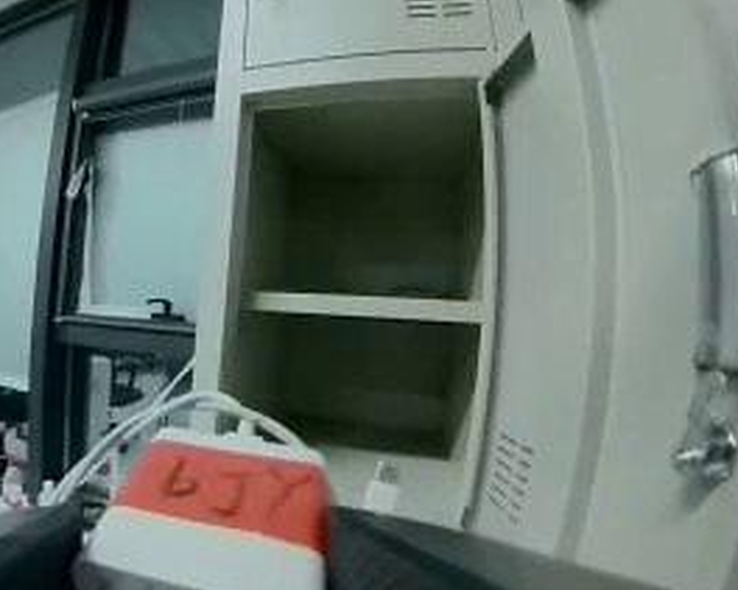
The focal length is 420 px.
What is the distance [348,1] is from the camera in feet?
1.376

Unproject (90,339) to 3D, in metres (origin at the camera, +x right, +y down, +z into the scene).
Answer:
(-0.871, 0.147, 1.142)

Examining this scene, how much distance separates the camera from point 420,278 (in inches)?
31.54

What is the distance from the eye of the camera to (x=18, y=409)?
50.84 inches

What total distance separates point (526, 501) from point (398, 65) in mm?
391

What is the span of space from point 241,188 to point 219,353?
0.175 m

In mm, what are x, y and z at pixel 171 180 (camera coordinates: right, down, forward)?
(-612, -383, 1236)

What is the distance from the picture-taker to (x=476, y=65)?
1.333 ft

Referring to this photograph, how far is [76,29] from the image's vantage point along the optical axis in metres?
1.226

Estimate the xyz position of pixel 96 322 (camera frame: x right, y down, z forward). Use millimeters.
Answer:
(-848, 90, 1144)

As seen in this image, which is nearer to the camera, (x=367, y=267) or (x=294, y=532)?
(x=294, y=532)

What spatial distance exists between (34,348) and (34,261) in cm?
36.2

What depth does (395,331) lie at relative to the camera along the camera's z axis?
0.801m

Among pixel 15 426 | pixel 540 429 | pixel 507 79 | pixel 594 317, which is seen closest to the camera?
pixel 594 317

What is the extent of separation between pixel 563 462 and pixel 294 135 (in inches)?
18.64

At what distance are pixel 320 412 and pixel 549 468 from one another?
1.887ft

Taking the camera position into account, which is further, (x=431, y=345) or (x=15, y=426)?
(x=15, y=426)

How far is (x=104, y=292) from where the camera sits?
123.1cm

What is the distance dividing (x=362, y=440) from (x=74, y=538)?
634 millimetres

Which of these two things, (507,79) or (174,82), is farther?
(174,82)

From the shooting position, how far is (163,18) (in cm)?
137.1

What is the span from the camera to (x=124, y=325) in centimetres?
113.5

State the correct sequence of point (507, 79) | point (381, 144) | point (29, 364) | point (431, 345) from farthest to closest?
1. point (29, 364)
2. point (431, 345)
3. point (381, 144)
4. point (507, 79)
